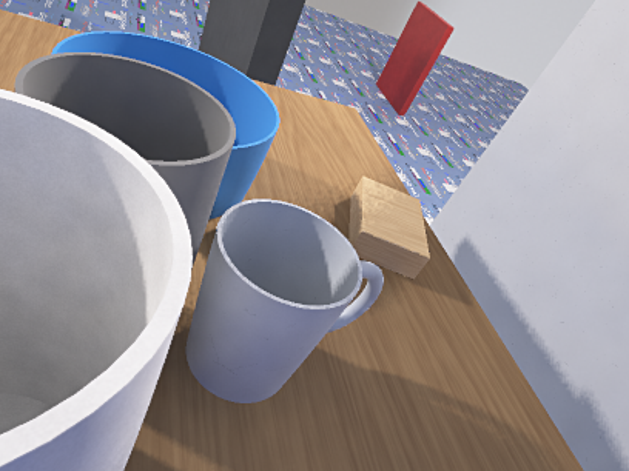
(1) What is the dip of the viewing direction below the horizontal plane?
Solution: Around 35°
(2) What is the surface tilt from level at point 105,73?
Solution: Around 90°
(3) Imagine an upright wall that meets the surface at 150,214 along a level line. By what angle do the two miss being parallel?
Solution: Around 0°
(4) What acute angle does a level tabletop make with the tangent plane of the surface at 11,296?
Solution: Around 88°
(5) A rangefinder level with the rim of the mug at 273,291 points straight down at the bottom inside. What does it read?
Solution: Around 9.0 centimetres
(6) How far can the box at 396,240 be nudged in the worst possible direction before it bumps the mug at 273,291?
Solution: Around 10.5 centimetres
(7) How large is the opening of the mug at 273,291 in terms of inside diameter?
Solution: Around 7.5 centimetres
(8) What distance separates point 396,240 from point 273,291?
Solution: Around 15.3 centimetres
